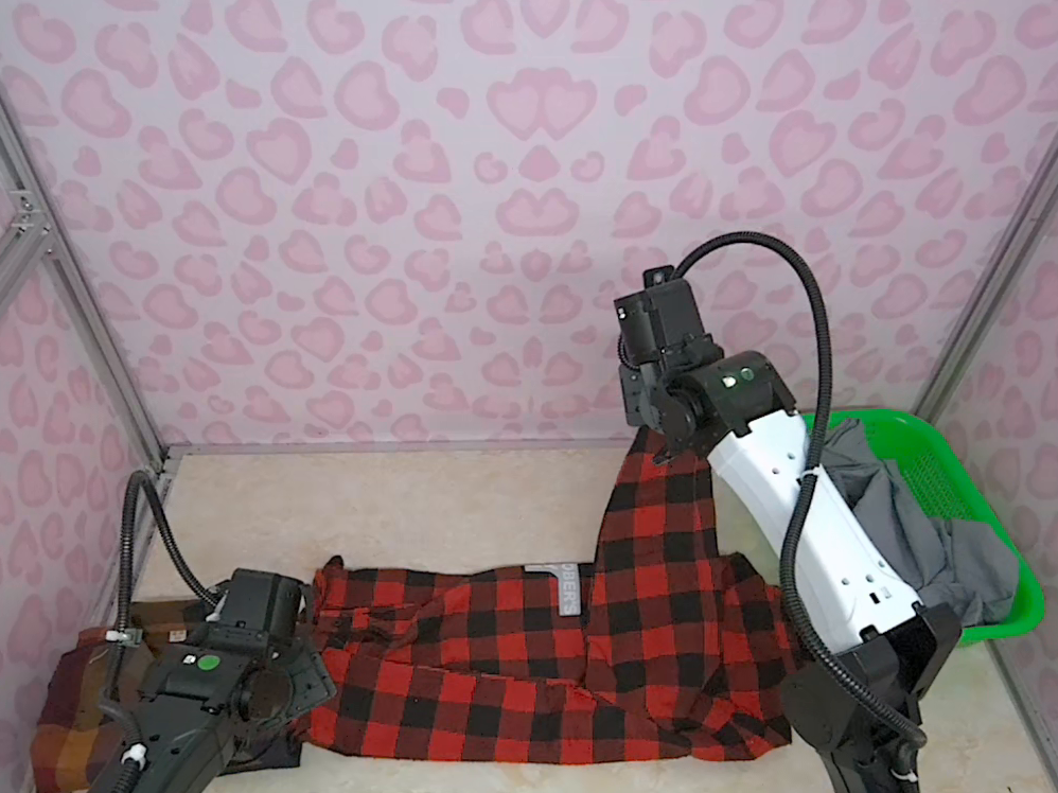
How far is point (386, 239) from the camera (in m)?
0.999
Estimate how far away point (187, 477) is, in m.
1.205
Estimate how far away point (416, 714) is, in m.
0.939
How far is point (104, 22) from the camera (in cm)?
81.6
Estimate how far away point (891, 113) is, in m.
0.897
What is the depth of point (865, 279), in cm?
105.1
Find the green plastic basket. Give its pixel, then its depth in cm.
(899, 439), 113.4 cm
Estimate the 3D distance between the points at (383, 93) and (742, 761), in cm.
84.5
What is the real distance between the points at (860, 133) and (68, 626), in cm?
114.3
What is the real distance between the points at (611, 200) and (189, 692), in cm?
74.9
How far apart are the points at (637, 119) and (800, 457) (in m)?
0.513
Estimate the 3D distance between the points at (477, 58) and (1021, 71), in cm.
58.9
